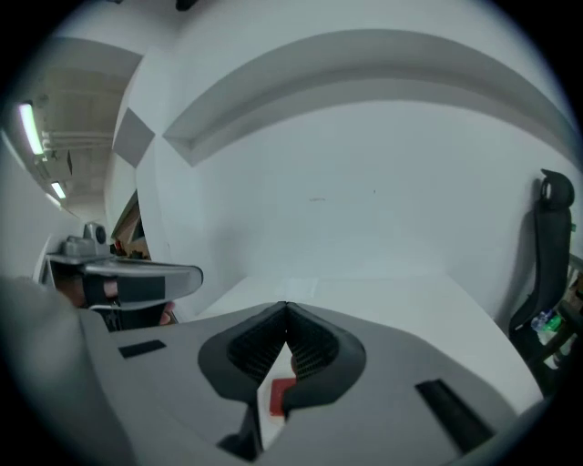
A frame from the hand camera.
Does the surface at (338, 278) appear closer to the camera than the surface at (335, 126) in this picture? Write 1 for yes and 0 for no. 0
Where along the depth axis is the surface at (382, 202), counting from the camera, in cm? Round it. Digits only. 35
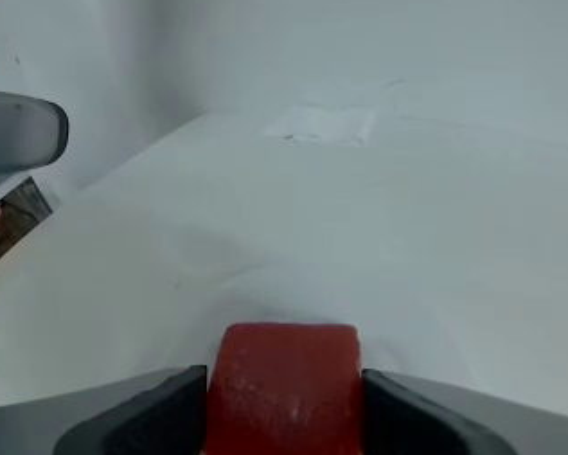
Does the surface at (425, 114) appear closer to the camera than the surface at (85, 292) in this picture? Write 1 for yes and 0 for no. 0
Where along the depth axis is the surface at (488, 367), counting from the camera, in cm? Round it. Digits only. 11
